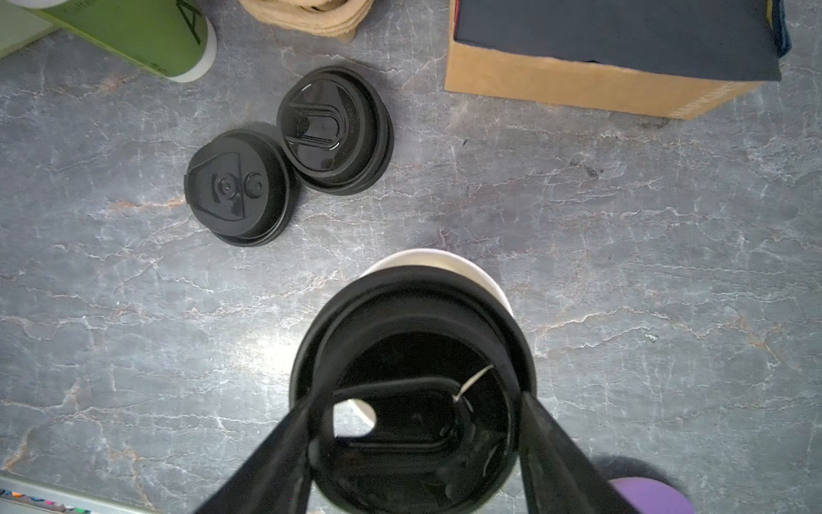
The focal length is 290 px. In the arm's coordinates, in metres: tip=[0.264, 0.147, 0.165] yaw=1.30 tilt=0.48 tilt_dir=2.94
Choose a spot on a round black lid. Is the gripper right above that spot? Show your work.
Round black lid: pixel (413, 356)
Spot straight below the gripper: (412, 413)
Error right in the image ~ 0.001 m
Error up in the image ~ 0.018 m
Image right, in the arm's axes = (cos(yaw), sin(yaw)) = (cos(1.30), sin(1.30)) = (0.267, 0.964)
Image up, in the arm's axes = (-sin(yaw), cos(yaw)) = (-0.964, 0.267)
Move = error right * image right + error up * image up = 0.001 * (0.267, 0.964) + 0.018 * (-0.964, 0.267) = (-0.017, 0.006) m
Target = tip + move = (0.264, 0.147) + (-0.017, 0.006) = (0.247, 0.153) m
Length of the move = sqrt((-0.017)**2 + 0.006**2) = 0.018 m
Lined up (within 0.02 m)? 0.018 < 0.02, so yes
